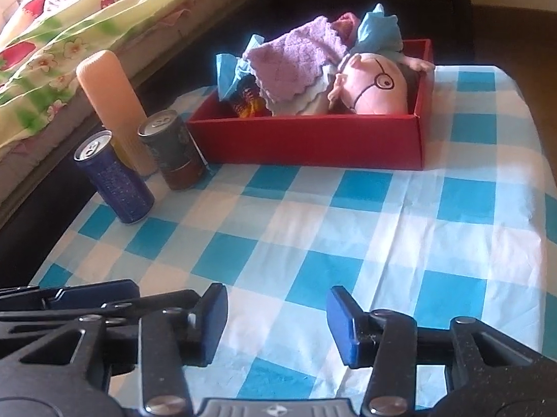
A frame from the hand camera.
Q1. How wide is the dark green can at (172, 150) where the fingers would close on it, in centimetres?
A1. roughly 5.2 cm

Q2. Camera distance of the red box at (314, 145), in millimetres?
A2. It's 410 mm away.

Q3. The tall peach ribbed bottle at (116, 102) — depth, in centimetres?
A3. I'd say 44.7 cm.

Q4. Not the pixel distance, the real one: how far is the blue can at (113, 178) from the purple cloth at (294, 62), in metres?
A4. I'd say 0.250 m.

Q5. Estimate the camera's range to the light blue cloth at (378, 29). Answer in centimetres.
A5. Maybe 37.5 cm.

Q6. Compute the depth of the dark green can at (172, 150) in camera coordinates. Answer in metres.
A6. It's roughly 0.436 m from the lens.

